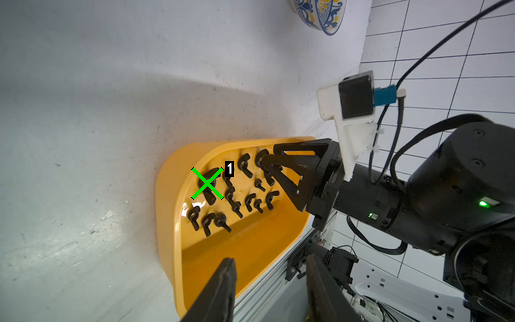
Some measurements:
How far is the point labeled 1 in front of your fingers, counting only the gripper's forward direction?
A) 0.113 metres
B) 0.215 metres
A)
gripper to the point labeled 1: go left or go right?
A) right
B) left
B)
